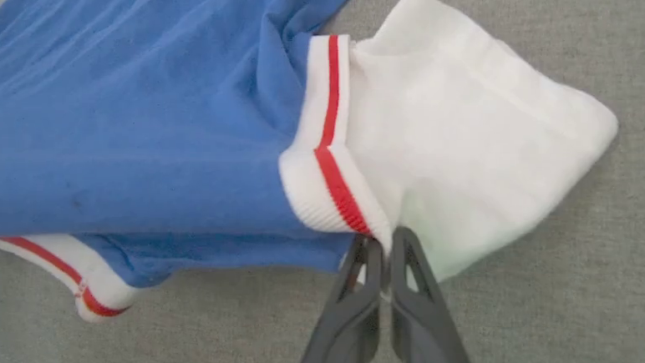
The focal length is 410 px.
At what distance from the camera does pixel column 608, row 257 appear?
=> I'd say 0.135 m.
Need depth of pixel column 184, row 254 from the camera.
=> Roughly 0.187 m from the viewpoint.
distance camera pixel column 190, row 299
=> It's 0.232 m away.
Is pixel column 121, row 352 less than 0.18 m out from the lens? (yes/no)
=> no
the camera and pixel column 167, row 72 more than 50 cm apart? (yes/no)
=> no
